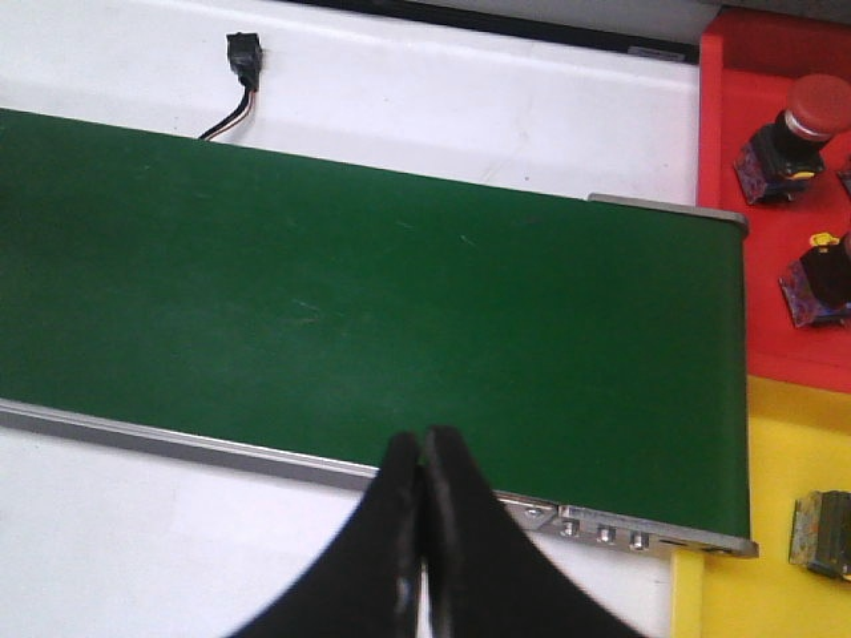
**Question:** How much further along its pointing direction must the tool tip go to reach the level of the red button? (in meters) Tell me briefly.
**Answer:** Estimated 0.260 m.

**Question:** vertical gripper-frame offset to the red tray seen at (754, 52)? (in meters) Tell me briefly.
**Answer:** Offset is 0.074 m up.

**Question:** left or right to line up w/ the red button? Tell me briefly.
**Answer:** Right!

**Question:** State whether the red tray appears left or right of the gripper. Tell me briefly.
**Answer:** For the red tray, it's right.

